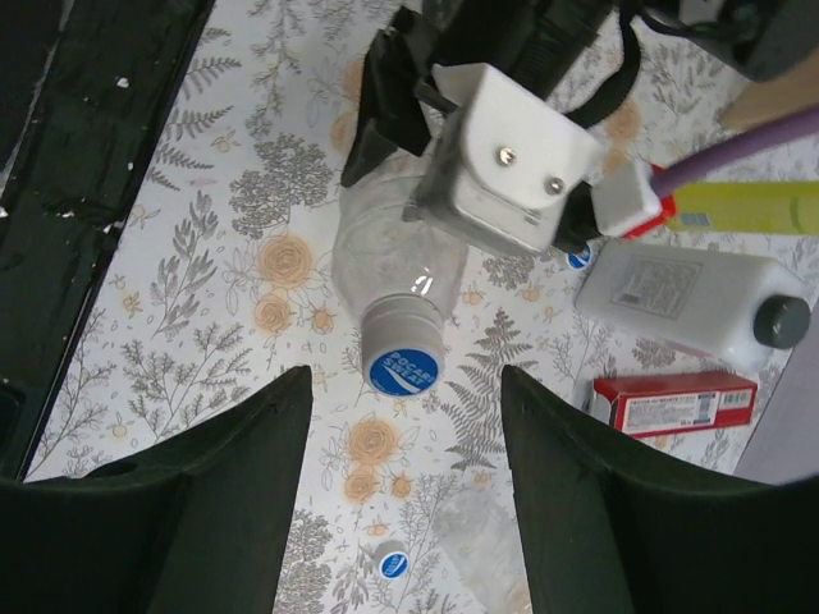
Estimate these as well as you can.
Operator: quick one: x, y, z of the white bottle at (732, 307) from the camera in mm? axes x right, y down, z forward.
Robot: 217, -3, 335
